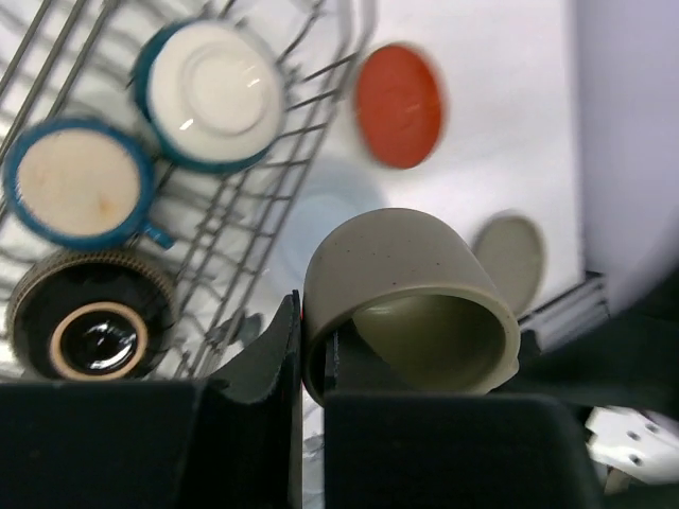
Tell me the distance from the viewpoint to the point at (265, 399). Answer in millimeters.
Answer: 61mm
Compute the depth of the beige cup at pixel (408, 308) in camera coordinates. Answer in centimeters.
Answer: 17.0cm
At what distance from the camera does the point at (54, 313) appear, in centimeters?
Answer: 25.6cm
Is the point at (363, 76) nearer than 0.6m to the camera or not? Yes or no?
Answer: yes
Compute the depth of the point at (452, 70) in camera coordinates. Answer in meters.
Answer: 0.468m
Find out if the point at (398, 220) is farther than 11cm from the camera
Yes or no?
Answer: yes
